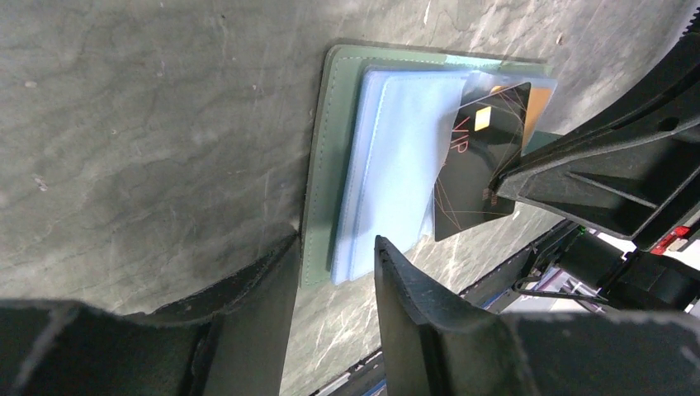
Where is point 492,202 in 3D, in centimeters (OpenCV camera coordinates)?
(8.5, 0.1, 21.1)

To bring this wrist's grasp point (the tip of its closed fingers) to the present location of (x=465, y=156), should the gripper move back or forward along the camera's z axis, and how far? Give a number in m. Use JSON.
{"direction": "forward", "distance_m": 0.029}

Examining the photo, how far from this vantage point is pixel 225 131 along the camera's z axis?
107 mm

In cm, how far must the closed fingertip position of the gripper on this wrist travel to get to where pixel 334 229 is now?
0.8

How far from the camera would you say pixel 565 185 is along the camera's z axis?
19.6 cm

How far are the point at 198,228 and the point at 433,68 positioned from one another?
0.355ft

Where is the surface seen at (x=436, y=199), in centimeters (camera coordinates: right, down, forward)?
(4.5, -0.1, 18.4)

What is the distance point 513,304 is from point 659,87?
0.412 m

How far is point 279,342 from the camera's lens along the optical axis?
11.0 cm

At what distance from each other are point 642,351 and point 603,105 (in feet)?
1.158

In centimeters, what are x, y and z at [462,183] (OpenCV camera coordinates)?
(6.0, -0.9, 18.8)

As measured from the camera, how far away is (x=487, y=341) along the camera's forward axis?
36 mm

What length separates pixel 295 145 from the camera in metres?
0.126

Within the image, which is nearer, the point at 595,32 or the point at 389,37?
the point at 389,37

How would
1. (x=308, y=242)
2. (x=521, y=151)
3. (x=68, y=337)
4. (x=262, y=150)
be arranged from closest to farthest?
(x=68, y=337)
(x=262, y=150)
(x=308, y=242)
(x=521, y=151)

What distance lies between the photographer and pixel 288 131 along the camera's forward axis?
12.1cm

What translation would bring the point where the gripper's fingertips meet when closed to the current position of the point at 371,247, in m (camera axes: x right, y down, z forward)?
(0.016, 0.004, 0.018)

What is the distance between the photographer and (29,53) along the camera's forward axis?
7.1 centimetres

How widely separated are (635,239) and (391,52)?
176mm

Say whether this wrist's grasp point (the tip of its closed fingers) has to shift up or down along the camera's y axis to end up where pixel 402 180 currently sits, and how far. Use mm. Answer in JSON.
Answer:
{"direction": "up", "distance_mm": 26}

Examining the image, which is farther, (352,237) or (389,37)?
(352,237)

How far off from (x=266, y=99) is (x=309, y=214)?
2.04 inches

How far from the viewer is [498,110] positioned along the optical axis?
0.171 m

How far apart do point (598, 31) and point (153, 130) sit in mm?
268

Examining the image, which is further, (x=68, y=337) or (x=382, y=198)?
(x=382, y=198)

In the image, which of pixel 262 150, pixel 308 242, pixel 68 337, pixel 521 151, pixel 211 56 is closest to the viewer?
pixel 68 337

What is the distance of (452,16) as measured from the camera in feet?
0.458
